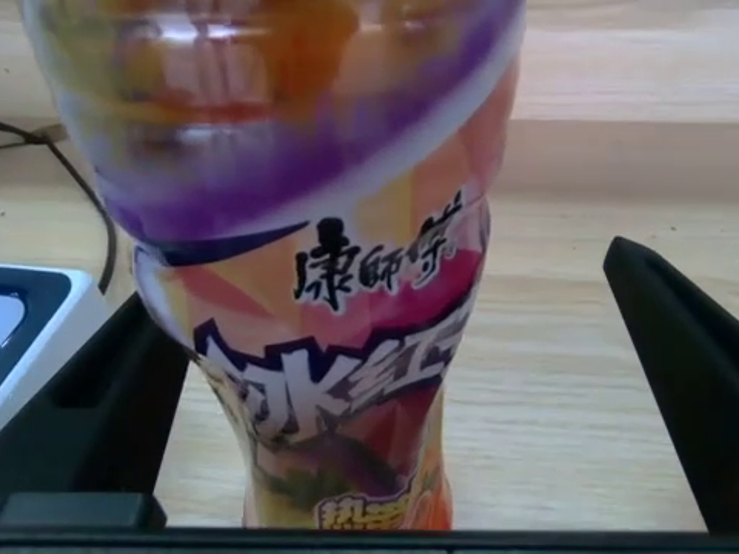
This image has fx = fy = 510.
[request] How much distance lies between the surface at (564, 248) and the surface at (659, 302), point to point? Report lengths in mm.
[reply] Straight line: 217 millimetres.
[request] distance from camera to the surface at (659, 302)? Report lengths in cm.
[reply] About 9.8 centimetres.
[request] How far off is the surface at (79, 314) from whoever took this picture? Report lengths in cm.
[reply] Roughly 18.0 centimetres.
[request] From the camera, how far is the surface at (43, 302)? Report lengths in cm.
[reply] 17.8 centimetres.
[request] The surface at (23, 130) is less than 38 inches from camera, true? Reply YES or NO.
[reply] YES
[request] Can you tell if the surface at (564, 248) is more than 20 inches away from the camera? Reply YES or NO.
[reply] NO
